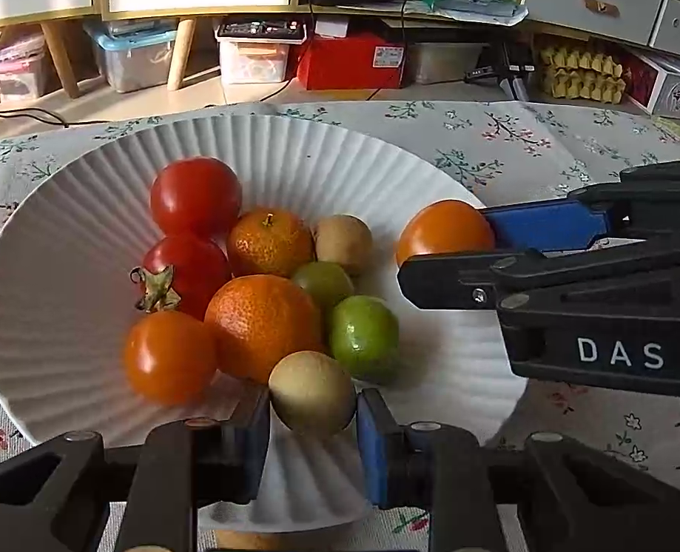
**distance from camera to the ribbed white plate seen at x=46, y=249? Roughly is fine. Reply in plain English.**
The ribbed white plate seen at x=46, y=249 sits 8 in from the camera.

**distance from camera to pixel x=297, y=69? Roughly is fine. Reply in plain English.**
Pixel x=297, y=69 sits 46 in from the camera.

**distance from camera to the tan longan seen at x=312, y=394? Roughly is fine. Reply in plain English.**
The tan longan seen at x=312, y=394 sits 6 in from the camera.

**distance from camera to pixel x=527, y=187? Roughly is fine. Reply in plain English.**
Pixel x=527, y=187 sits 13 in from the camera.

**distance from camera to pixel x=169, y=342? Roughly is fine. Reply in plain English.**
Pixel x=169, y=342 sits 6 in from the camera.

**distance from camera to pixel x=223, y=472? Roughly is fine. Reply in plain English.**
Pixel x=223, y=472 sits 4 in from the camera.

